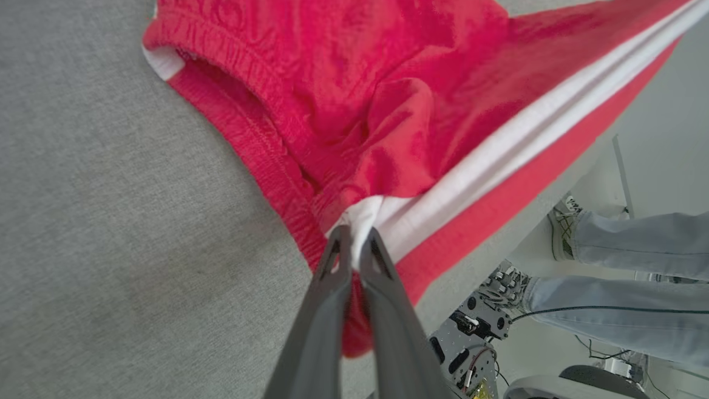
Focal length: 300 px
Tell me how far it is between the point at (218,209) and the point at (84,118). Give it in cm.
7.1cm
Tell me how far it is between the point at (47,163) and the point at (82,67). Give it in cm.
4.6cm
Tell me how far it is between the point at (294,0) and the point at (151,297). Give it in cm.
17.2cm
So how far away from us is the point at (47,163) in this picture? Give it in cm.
12.8cm
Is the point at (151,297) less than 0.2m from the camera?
yep
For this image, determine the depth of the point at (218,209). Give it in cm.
16.0cm
